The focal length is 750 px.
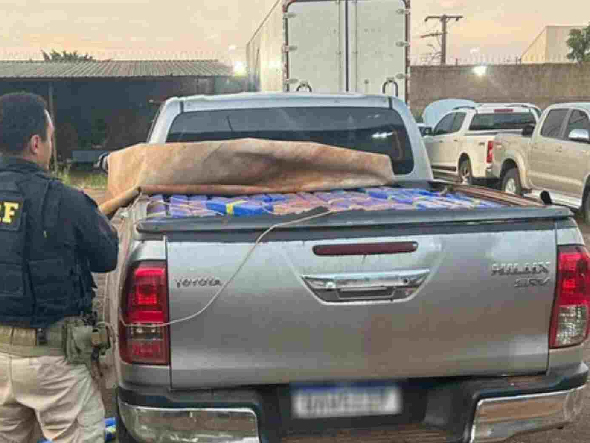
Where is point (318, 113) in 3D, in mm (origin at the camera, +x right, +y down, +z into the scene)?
(160, -720, 4989)

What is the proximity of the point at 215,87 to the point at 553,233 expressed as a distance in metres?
22.9

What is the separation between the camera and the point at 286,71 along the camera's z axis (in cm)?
1098

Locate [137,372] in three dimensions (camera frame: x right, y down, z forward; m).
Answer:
(-0.59, 0.56, 2.79)

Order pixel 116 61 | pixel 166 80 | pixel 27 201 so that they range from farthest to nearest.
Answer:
1. pixel 116 61
2. pixel 166 80
3. pixel 27 201

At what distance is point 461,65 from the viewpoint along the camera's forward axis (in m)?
29.9

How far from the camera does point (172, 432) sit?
2761 millimetres

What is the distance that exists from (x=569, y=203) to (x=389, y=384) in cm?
889

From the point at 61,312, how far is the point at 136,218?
0.66 meters

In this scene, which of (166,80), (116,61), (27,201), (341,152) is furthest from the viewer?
(116,61)

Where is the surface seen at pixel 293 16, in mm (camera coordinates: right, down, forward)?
(-24, -2973, 10891)

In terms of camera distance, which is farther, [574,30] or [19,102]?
[574,30]

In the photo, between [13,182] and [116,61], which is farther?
[116,61]

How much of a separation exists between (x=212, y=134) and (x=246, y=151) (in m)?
0.71

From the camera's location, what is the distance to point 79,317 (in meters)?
2.73

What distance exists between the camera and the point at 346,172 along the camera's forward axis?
4474 millimetres

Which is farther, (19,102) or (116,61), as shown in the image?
(116,61)

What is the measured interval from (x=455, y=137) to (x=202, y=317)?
13216 millimetres

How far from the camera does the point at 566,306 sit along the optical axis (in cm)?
289

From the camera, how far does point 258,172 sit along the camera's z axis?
4.32 m

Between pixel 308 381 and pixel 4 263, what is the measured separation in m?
1.17

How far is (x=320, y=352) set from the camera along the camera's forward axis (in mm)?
2775

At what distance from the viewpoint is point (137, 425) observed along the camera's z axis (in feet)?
9.15
